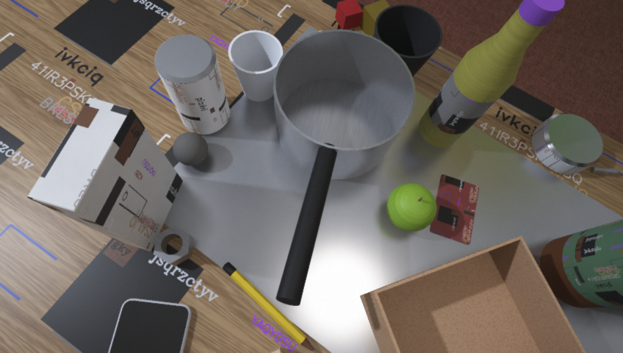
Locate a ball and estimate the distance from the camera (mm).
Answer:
(190,148), 439 mm

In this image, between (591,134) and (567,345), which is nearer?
(567,345)

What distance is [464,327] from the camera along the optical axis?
0.423 meters

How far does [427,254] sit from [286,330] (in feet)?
0.646

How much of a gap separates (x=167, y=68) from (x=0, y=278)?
30.6 cm

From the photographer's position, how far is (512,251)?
41.5 centimetres

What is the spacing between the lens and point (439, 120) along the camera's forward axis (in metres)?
0.466

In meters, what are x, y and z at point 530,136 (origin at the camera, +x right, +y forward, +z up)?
(0.326, 0.535, 0.060)

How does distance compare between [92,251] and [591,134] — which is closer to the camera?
[92,251]

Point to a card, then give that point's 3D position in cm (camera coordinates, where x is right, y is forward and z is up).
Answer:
(455, 209), at (19.1, 47.9, -4.5)

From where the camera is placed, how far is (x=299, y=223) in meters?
0.345

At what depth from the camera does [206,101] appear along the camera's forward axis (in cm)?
42.2

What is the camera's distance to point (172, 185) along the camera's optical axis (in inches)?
17.13

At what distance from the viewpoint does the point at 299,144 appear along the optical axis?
422 millimetres

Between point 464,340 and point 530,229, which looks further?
point 530,229

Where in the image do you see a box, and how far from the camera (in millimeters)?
(110, 176), 303 millimeters

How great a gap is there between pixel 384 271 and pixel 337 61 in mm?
291

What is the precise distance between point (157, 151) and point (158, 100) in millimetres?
168

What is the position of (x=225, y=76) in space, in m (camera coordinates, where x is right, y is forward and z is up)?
(-0.126, 0.531, 0.147)

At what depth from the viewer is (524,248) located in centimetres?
39.4

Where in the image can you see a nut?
(164, 240)
